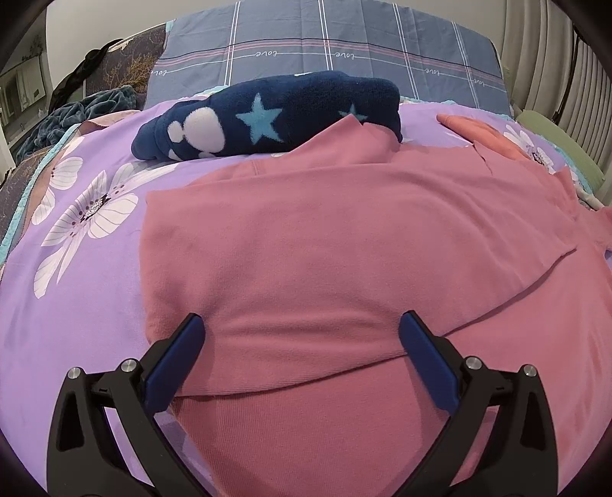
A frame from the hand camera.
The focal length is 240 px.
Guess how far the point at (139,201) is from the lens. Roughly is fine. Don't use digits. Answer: eighteen centimetres
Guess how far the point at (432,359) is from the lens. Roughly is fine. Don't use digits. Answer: seven centimetres
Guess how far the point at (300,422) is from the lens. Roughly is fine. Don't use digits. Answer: seven centimetres
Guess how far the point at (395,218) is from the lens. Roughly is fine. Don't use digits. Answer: thirteen centimetres
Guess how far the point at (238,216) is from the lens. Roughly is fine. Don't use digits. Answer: fourteen centimetres
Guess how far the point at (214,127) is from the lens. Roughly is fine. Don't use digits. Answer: twenty-three centimetres
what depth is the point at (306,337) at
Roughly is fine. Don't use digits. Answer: ten centimetres
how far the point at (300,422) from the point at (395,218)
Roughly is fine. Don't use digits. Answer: twelve centimetres
